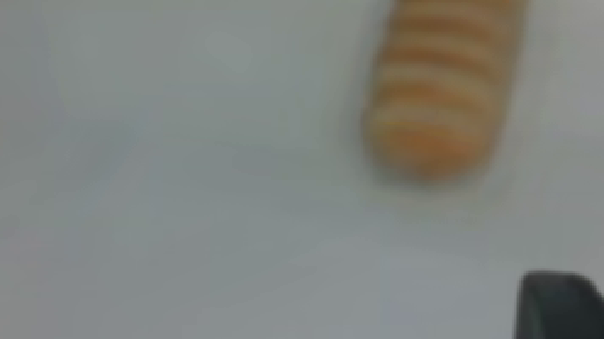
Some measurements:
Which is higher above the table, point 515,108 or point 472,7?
point 472,7

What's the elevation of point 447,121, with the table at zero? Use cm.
4.0

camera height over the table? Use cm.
43.9

